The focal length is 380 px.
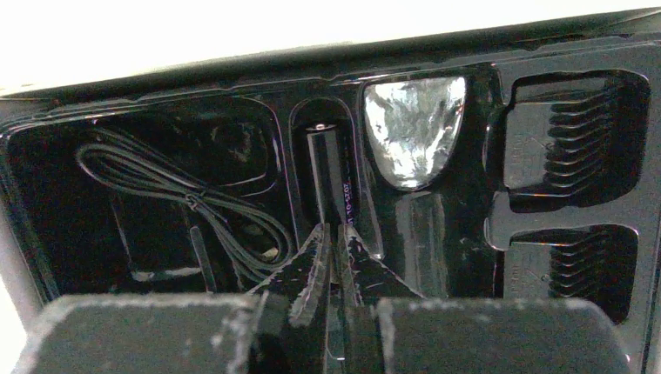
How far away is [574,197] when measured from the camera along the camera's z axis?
146 mm

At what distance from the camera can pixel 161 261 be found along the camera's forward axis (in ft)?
0.627

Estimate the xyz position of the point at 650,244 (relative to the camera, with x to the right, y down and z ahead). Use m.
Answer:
(0.128, 0.023, 0.146)

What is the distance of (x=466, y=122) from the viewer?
0.149 metres

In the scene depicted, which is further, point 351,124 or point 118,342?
point 351,124

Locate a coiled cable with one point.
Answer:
(181,199)

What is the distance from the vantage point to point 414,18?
12.0 cm

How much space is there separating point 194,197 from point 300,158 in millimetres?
53

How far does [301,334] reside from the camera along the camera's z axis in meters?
0.046

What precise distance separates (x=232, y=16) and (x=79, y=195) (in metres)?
0.107

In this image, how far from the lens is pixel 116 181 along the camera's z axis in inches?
6.51

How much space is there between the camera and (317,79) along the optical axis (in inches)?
5.18

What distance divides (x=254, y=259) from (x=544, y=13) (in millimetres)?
145

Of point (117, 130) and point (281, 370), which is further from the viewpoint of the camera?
point (117, 130)

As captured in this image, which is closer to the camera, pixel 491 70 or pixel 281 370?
pixel 281 370

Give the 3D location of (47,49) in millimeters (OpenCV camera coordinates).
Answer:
(-91, -44, 120)

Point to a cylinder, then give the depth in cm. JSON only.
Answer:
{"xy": [331, 163], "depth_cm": 13.9}

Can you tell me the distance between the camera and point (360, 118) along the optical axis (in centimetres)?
13.8

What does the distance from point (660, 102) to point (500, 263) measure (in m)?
0.082
